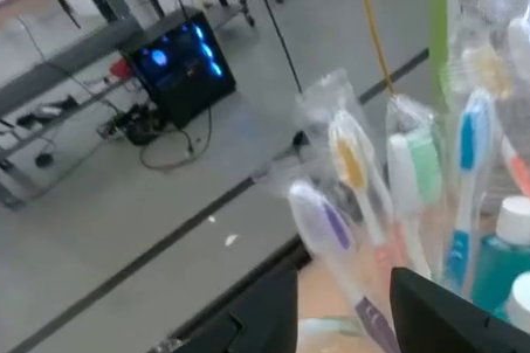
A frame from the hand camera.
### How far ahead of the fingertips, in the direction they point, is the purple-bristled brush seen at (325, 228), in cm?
1.8

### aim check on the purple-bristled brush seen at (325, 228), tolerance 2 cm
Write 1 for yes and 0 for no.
1

